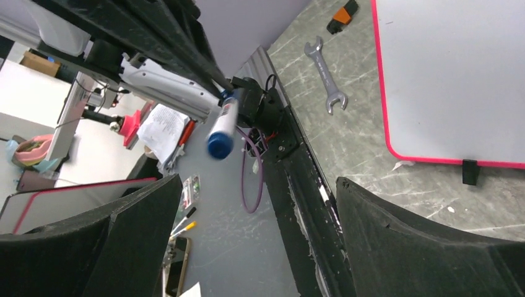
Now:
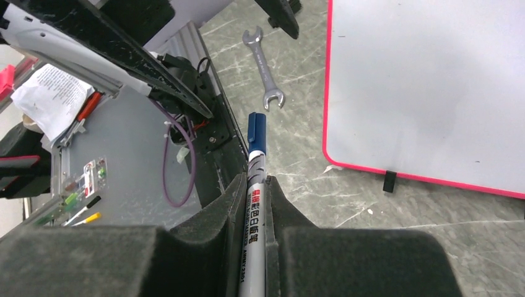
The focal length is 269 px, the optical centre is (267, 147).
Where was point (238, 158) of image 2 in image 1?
[306, 164]
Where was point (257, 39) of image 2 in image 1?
[318, 48]
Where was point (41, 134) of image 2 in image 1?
[156, 160]
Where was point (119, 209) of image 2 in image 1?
[209, 218]
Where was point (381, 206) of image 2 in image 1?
[465, 203]
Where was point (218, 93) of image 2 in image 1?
[286, 105]
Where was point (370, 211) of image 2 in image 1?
[451, 209]
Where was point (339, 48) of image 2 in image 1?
[388, 35]
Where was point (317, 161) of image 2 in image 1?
[385, 159]
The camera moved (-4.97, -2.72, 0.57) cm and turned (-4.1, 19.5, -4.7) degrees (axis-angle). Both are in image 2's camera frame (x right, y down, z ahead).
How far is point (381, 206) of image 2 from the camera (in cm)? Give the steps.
Match in image 1: (465, 203)
Lens distortion: small
Corrected for the turn = (465, 203) rotated by (4.1, -19.5, 4.7) degrees = (344, 186)
Parallax in x = 344 − 381 = -37 px
Pixels from centre = 344 − 267 = 77 px
Depth = (focal length × move right − pixels from centre × move ahead) ÷ parallax = (269 × (-4.97) − 77 × 0.57) ÷ (-37) = (-1336.93 − 43.89) ÷ (-37) = -1380.82 ÷ (-37) = 37.3 cm
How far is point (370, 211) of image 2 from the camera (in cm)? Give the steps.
Match in image 1: (451, 209)
Lens distortion: small
Corrected for the turn = (451, 209) rotated by (4.1, -19.5, 4.7) degrees = (333, 191)
Parallax in x = 333 − 370 = -37 px
Pixels from centre = 333 − 267 = 66 px
Depth = (focal length × move right − pixels from centre × move ahead) ÷ parallax = (269 × (-4.97) − 66 × 0.57) ÷ (-37) = (-1336.93 − 37.62) ÷ (-37) = -1374.55 ÷ (-37) = 37.1 cm
